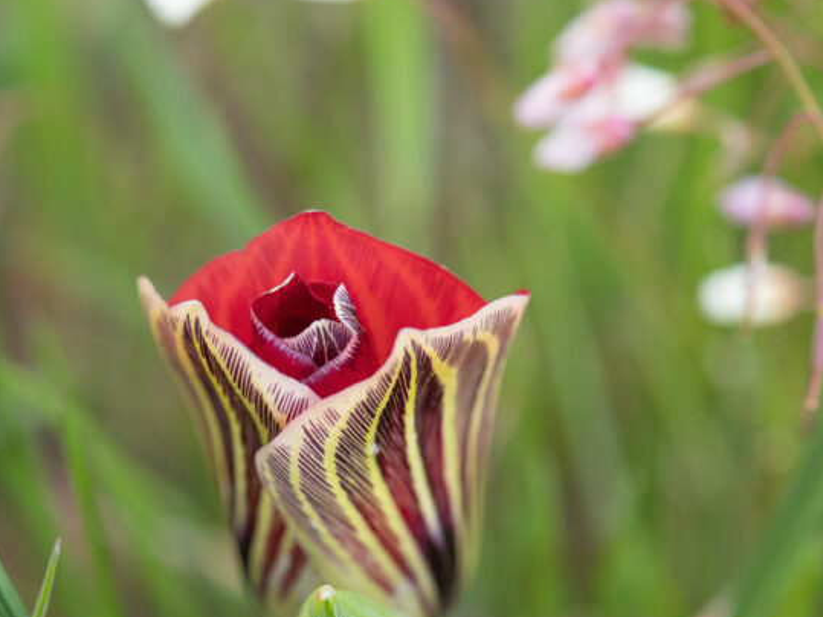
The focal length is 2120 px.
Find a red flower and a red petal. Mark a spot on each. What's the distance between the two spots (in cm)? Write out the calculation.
Red flower: pixel (342, 407), depth ≈ 15.6 cm
Red petal: pixel (335, 263), depth ≈ 16.1 cm
Offset in the image plane ≈ 1.1 cm
Depth offset = 16.1 − 15.6 = 0.5 cm
Distance = √(offset in the image plane² + depth offset²) = √(1.1² + 0.5²) = 1.2 cm
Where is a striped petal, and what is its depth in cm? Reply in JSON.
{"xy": [396, 465], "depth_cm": 16.7}
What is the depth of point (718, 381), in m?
0.272
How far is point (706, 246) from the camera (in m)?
0.267
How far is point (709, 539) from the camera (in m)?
0.274
